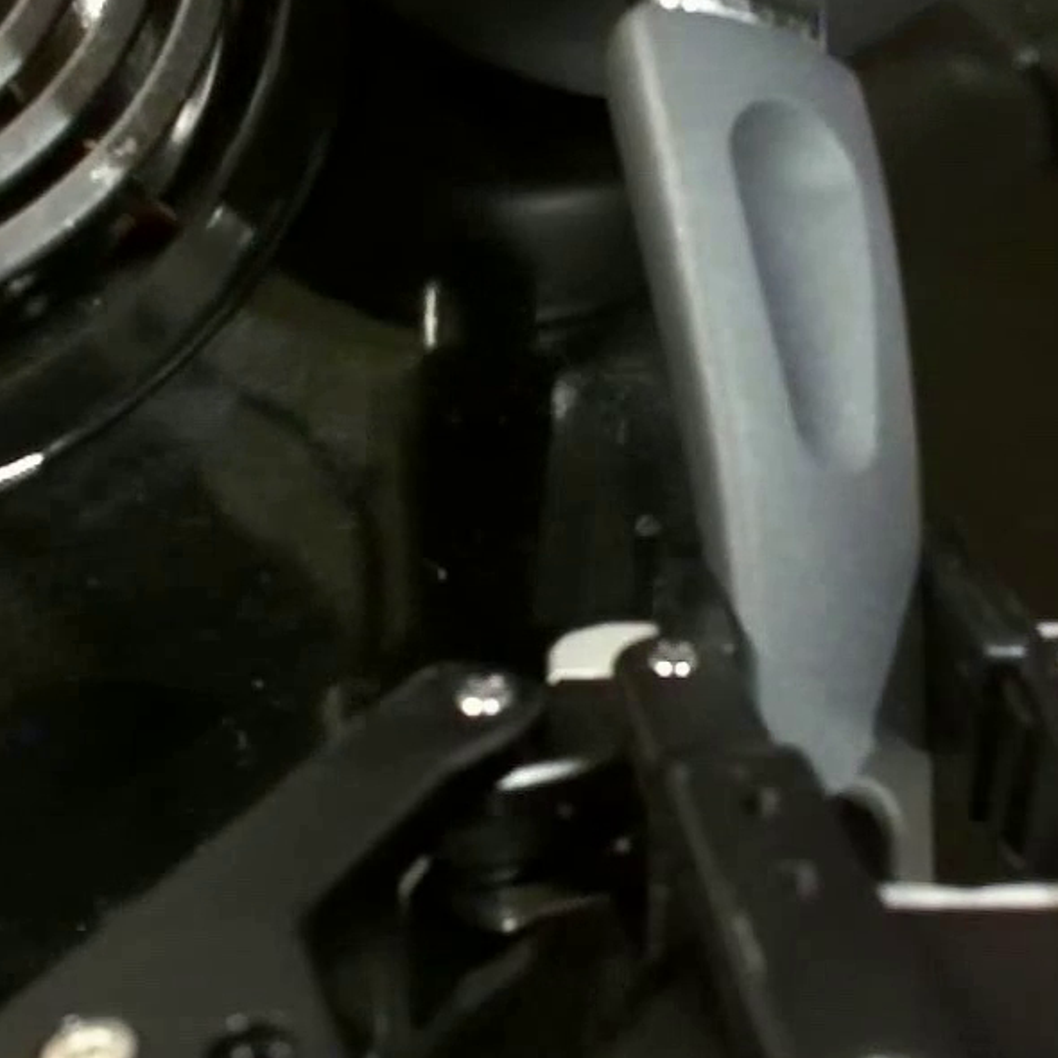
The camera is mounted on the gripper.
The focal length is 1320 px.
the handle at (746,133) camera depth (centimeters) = 16.1
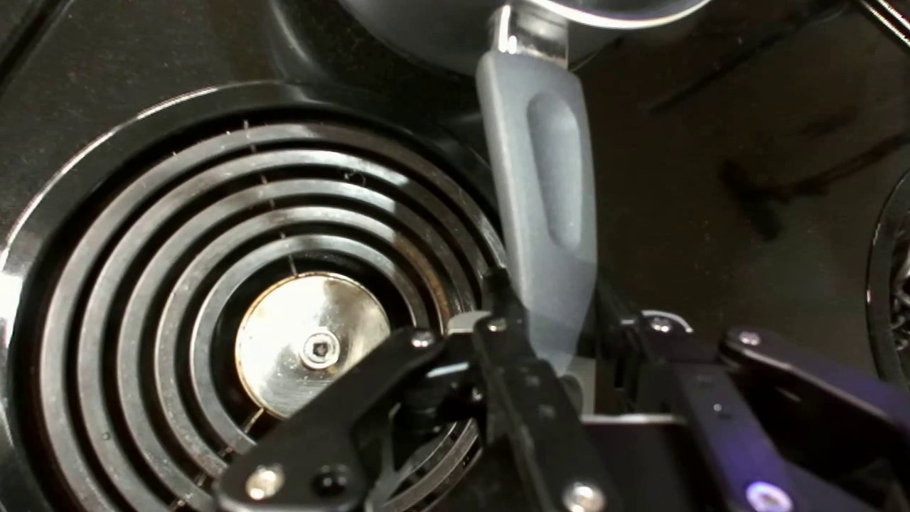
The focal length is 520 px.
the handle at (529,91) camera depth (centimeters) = 16.3
